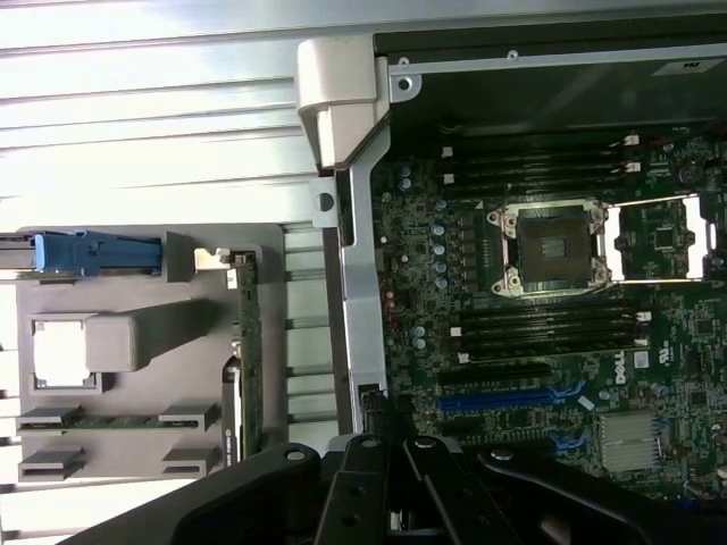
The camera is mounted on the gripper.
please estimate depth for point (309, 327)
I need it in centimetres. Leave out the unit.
37.3
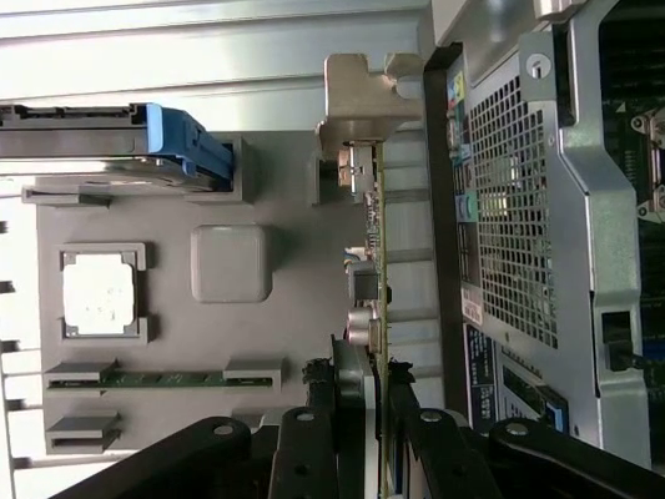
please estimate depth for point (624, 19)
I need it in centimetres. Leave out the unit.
29.9
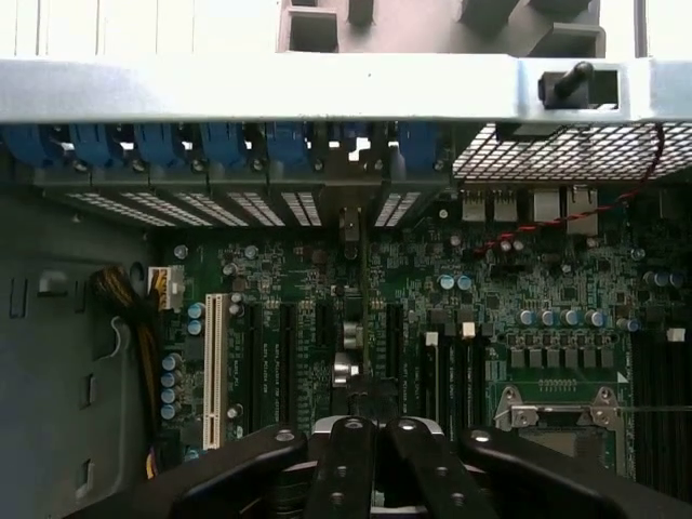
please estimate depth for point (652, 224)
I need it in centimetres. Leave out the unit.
25.2
